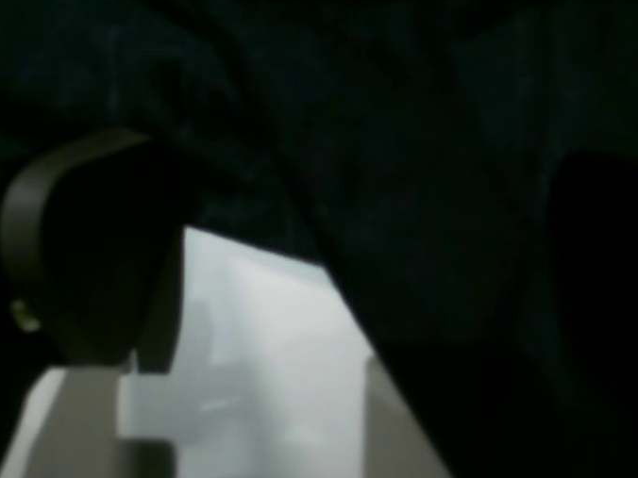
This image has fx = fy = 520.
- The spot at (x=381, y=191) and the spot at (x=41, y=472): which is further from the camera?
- The spot at (x=41, y=472) is the farther one.
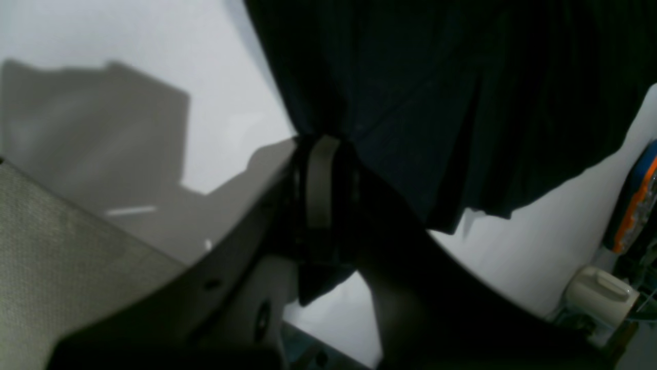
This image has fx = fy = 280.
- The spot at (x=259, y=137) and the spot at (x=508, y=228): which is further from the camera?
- The spot at (x=508, y=228) is the farther one.
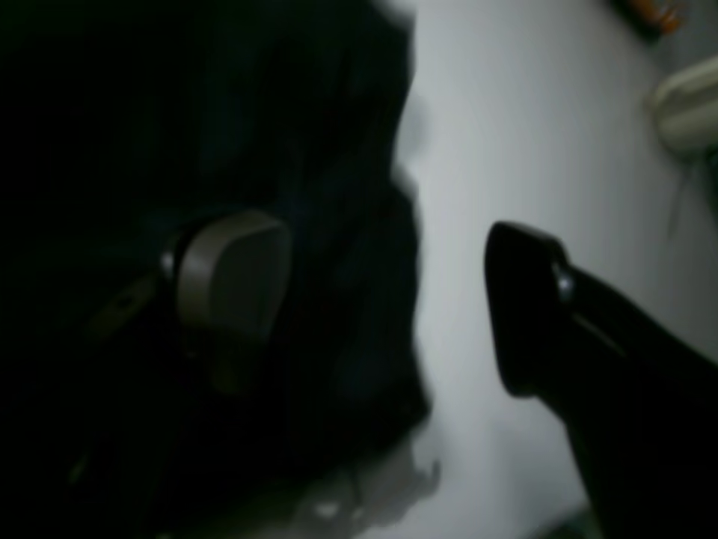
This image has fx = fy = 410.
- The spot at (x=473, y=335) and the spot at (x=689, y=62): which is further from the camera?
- The spot at (x=689, y=62) is the farther one.
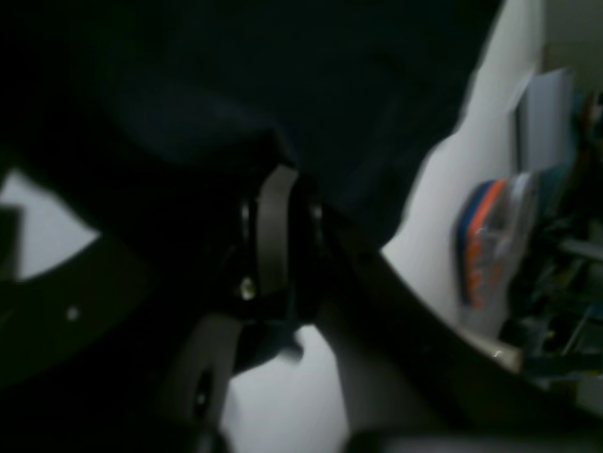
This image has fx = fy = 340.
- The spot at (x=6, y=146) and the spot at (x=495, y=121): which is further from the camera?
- The spot at (x=495, y=121) is the farther one.
